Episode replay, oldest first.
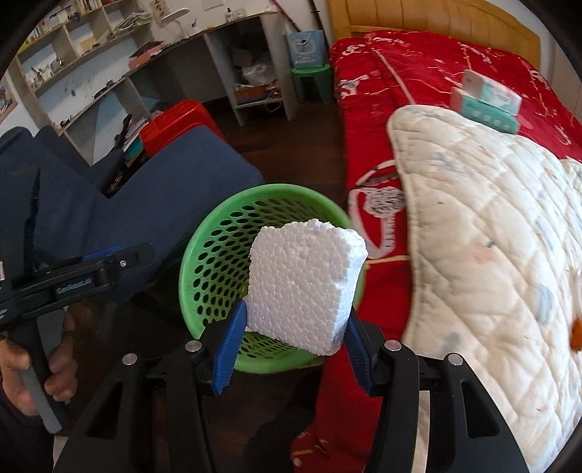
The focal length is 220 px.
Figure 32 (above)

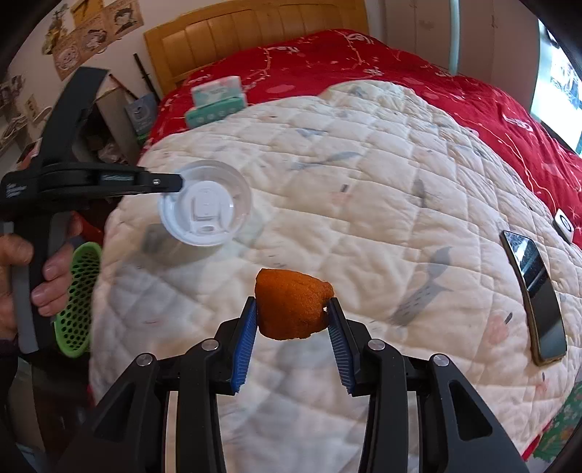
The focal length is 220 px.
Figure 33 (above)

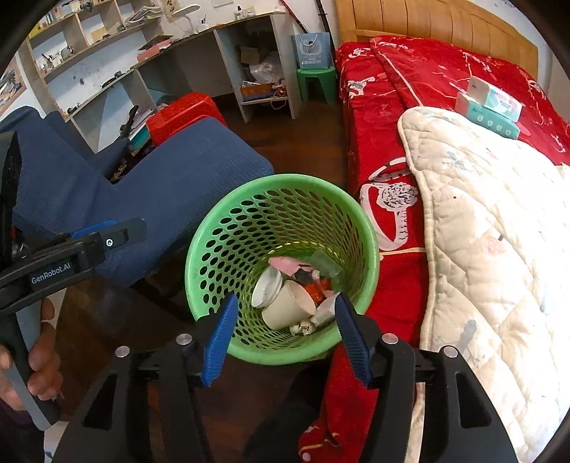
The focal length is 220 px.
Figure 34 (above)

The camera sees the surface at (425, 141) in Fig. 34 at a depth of 26 cm.
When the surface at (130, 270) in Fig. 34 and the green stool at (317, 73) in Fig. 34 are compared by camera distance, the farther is the green stool at (317, 73) in Fig. 34.
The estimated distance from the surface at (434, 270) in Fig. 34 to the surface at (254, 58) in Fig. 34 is 155 cm.
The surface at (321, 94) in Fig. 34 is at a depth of 133 cm.
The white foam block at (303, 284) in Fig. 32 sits 10 cm from the camera.
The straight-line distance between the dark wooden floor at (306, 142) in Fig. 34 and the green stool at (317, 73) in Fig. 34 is 58 cm.
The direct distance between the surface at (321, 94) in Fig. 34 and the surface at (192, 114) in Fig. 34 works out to 109 cm.
